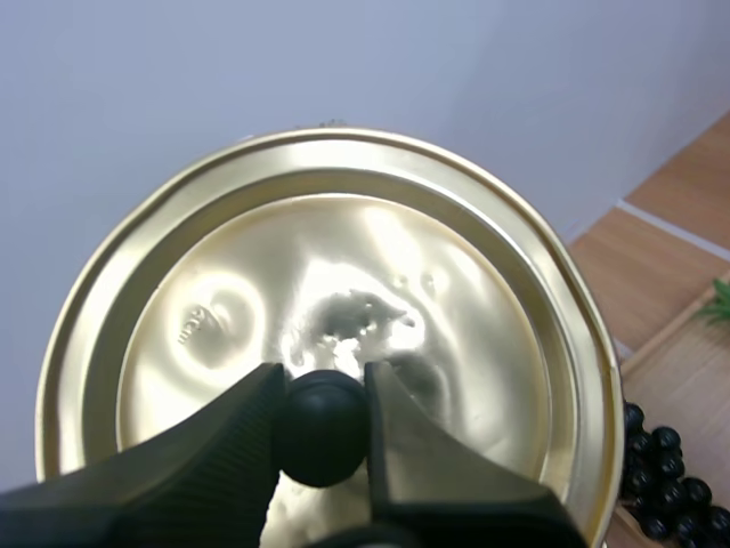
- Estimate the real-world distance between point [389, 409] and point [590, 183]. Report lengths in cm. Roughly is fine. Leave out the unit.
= 54
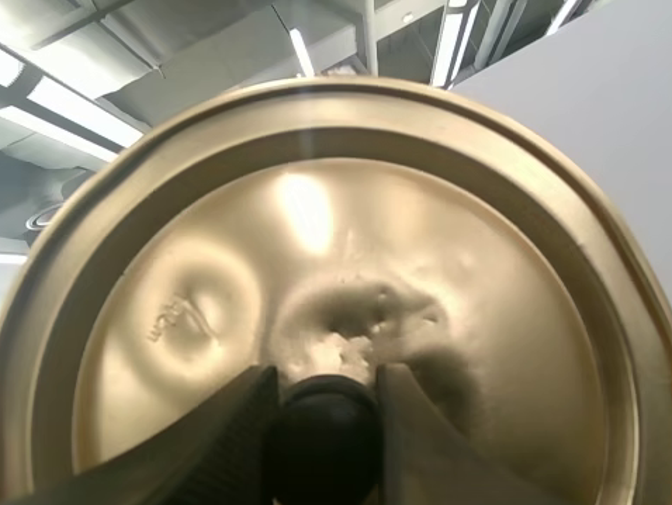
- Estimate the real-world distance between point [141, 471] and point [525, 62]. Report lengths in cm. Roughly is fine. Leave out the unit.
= 39
